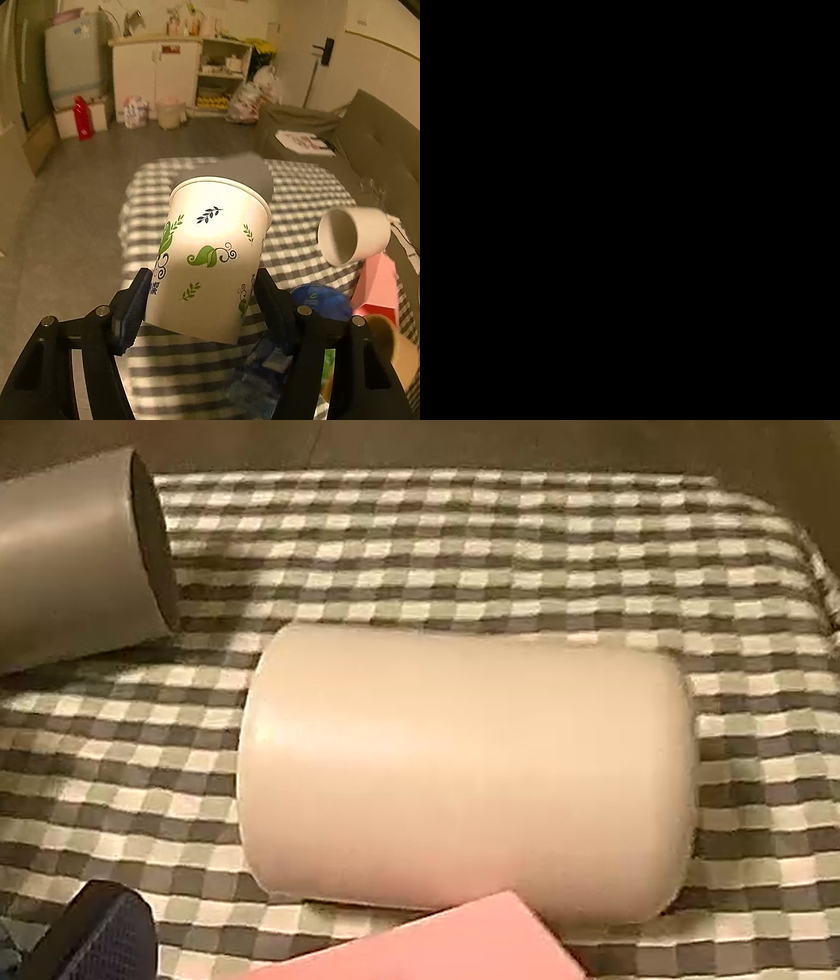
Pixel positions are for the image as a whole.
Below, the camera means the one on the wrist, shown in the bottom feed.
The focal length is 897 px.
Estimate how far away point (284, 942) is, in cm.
22.3
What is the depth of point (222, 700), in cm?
29.3
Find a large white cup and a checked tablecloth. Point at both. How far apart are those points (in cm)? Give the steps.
Large white cup: at (469, 777), depth ≈ 18.9 cm
Checked tablecloth: at (506, 529), depth ≈ 36.3 cm
Difference in the image plane ≈ 7.3 cm
Depth difference = 36.3 − 18.9 = 17.4 cm
Distance = √(difference in the image plane² + depth difference²) = √(7.3² + 17.4²) = 18.9 cm
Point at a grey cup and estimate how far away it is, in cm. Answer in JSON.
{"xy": [33, 581], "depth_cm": 26.6}
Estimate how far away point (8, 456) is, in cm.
147.2
